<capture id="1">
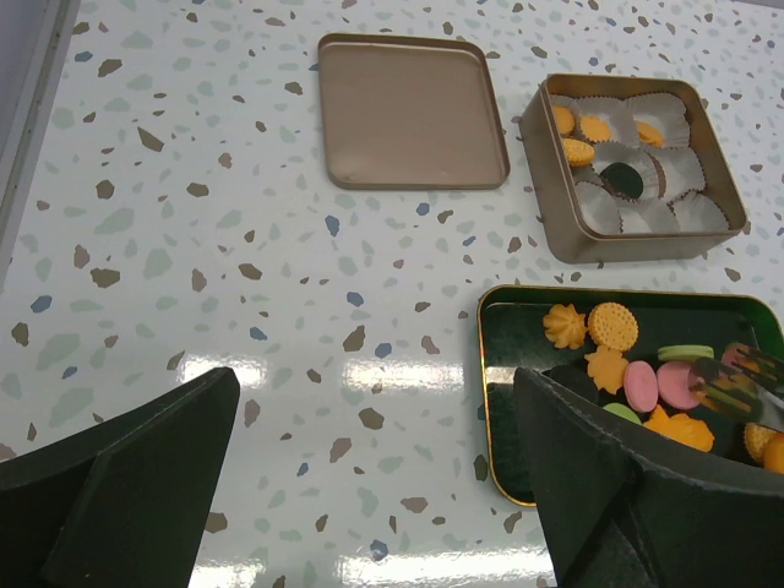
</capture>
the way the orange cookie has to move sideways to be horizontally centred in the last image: left.
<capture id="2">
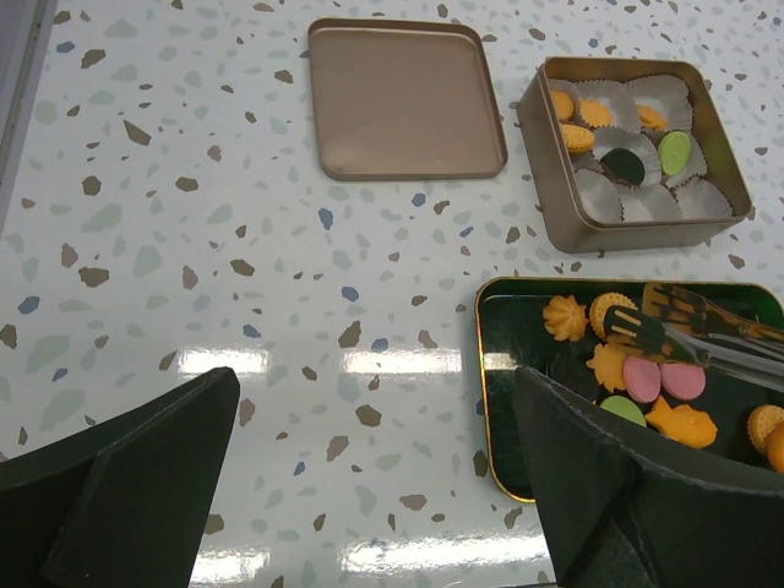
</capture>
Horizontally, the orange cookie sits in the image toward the right.
